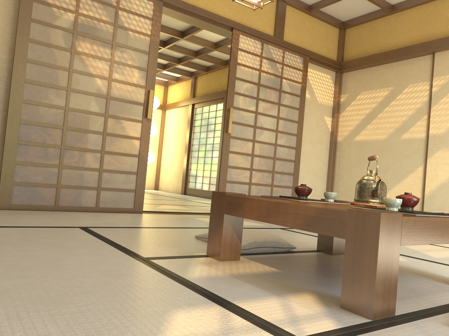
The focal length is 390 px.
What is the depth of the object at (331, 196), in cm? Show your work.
Opposite edges: (323, 194), (337, 194)
Actual size ≈ 7.6 cm
Size in pixels = 337 - 323 = 14 px
Depth = focal length × actual size / size in pixels = 390 × 7.6 / 14 = 211.7 cm
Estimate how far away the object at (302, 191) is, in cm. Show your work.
Opposite edges: (294, 189), (312, 189)
Actual size ≈ 10.0 cm
Size in pixels = 312 - 294 = 18 px
Depth = focal length × actual size / size in pixels = 390 × 10.0 / 18 = 216.7 cm
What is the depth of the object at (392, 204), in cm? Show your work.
Opposite edges: (383, 201), (402, 201)
Actual size ≈ 8.0 cm
Size in pixels = 402 - 383 = 19 px
Depth = focal length × actual size / size in pixels = 390 × 8.0 / 19 = 164.2 cm
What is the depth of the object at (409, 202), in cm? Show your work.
Opposite edges: (396, 198), (419, 198)
Actual size ≈ 10.4 cm
Size in pixels = 419 - 396 = 23 px
Depth = focal length × actual size / size in pixels = 390 × 10.4 / 23 = 176.3 cm
